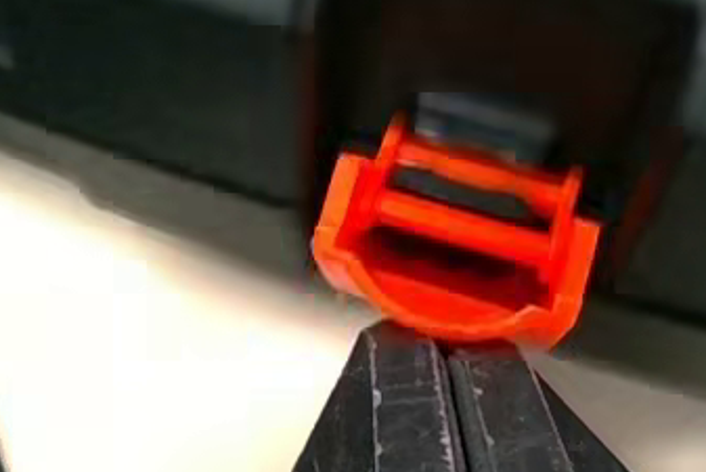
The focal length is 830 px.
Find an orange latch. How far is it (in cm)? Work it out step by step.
Location: (451, 233)
Opposite edges: (323, 203), (590, 276)
Size in the image = sqrt((590 - 323)**2 + (276 - 203)**2) = 277 px
Physical size ~ 3.0 cm
Distance from the camera = focal length * physical size / size in the image = 830 * 3.0 / 277 = 9.0 cm
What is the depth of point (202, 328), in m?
0.135
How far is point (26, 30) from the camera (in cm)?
9.8
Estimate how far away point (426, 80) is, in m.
0.095
